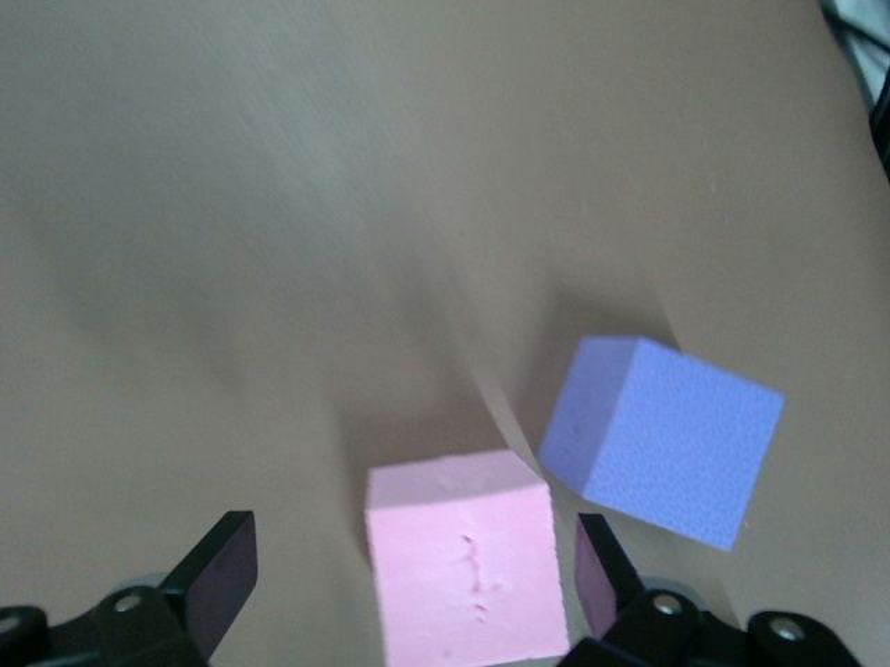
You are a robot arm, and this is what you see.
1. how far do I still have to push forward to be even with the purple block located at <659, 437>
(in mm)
27 millimetres
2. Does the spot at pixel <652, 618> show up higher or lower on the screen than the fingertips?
lower
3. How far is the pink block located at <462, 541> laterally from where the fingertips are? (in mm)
right 15 millimetres
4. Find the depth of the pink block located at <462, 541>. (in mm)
182 millimetres
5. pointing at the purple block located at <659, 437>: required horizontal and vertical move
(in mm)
right 84 millimetres, then up 26 millimetres
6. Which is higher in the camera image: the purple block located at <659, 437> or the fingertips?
the purple block located at <659, 437>
